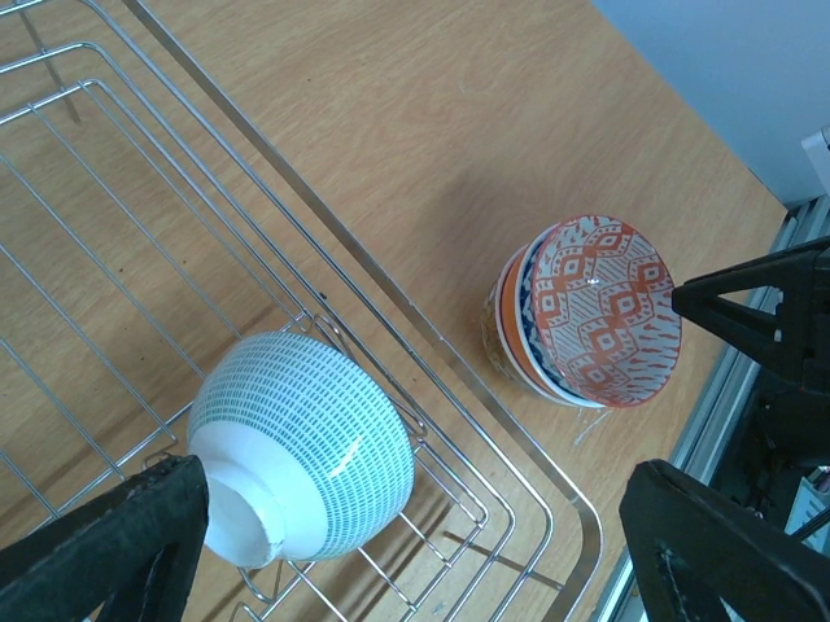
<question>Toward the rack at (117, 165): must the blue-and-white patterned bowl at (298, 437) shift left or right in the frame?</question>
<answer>left</answer>
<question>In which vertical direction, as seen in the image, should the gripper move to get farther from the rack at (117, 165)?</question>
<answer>down</answer>
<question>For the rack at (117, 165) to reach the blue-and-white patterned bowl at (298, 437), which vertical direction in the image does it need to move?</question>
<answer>down</answer>
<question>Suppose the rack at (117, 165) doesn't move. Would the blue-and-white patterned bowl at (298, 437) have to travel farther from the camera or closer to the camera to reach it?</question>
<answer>farther</answer>
